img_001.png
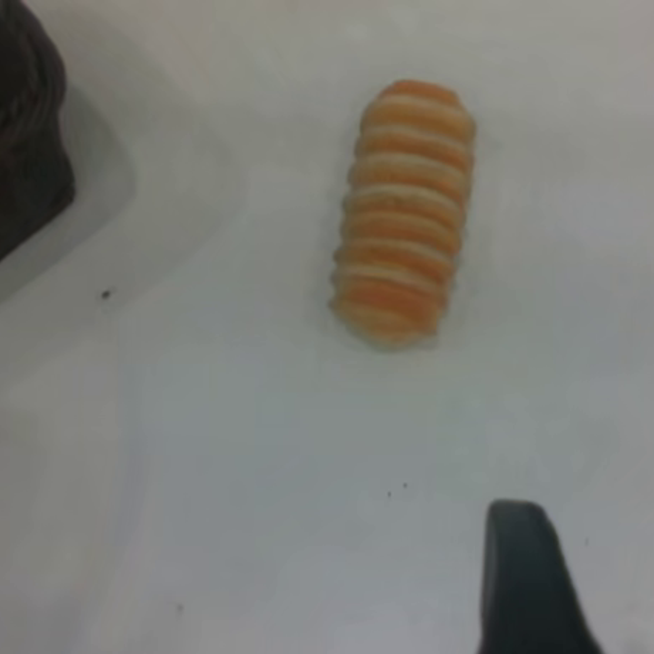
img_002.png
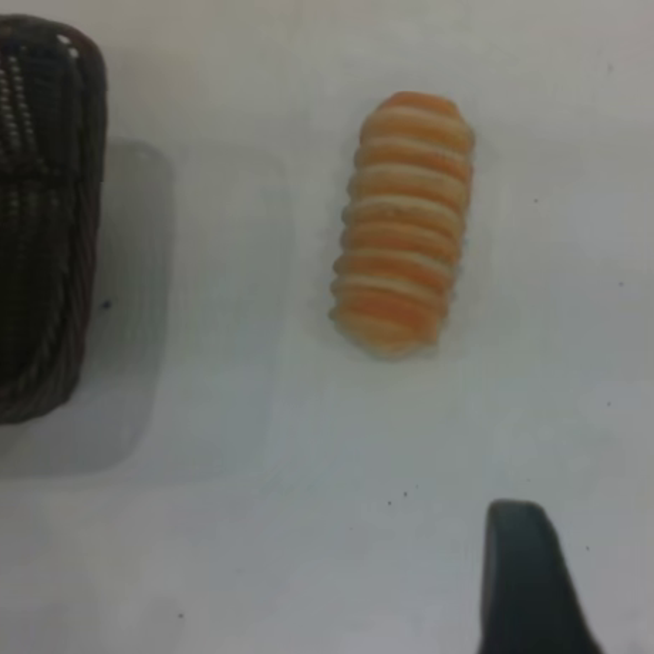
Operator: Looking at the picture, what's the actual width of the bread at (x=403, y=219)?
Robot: 2.4in
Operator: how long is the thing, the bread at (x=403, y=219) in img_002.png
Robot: 5.7in
